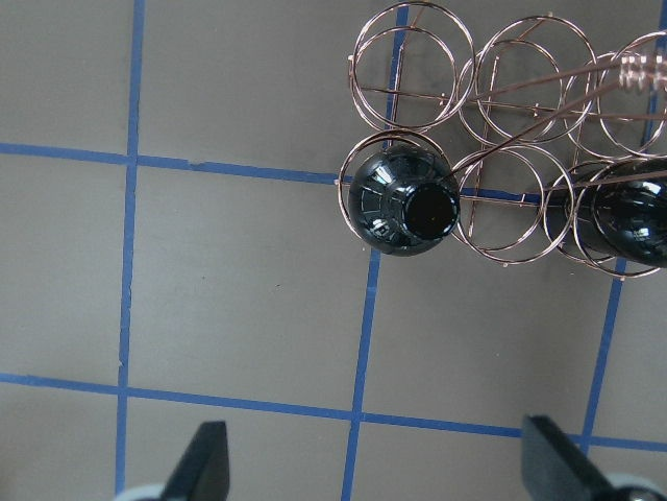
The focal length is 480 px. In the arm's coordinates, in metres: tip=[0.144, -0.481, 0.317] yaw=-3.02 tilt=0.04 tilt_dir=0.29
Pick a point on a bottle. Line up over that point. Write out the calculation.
Bottle: at (403, 192)
Spot straight below the gripper: (361, 277)
Offset right in the picture ≈ 0.018 m
Offset up in the picture ≈ 0.078 m
Picture right, in the arm's axes = (cos(yaw), sin(yaw)) = (cos(-3.02), sin(-3.02)) = (-0.993, -0.121)
Picture up, in the arm's axes = (-sin(yaw), cos(yaw)) = (0.121, -0.993)
Move = offset right · picture right + offset up · picture up = 0.018 · (-0.993, -0.121) + 0.078 · (0.121, -0.993) = (-0.008, -0.080) m
Target = tip + move = (0.144, -0.481) + (-0.008, -0.080) = (0.136, -0.561) m
Length of the move = √((-0.008)² + (-0.080)²) = 0.080 m
Lined up before the move (within 0.02 m)? 0.080 ≥ 0.02, so no
